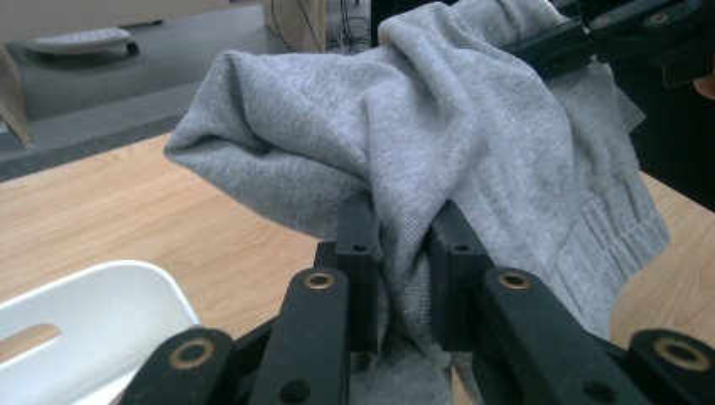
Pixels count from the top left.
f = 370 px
camera to pixel (312, 184) distance pls
Measure in cm. -> 11.3 centimeters
Which one is more distant from the lens: pixel (225, 301) or pixel (489, 63)? -> pixel (225, 301)
Quick one: pixel (439, 59) nearer the lens than pixel (169, 367)? -> no
Report the point-to-point distance between pixel (312, 184) and pixel (368, 259). Measure in cm. -> 4.4 centimeters
Is pixel (685, 71) nearer to the point the photo was taken from than pixel (368, 259)? -> no
In three-dimensional space, how far apart are pixel (489, 63) and pixel (225, 301) (cm)? -> 25.1 centimeters
How far does pixel (439, 59) sit from pixel (169, 367) (cm)? -> 13.1 centimeters
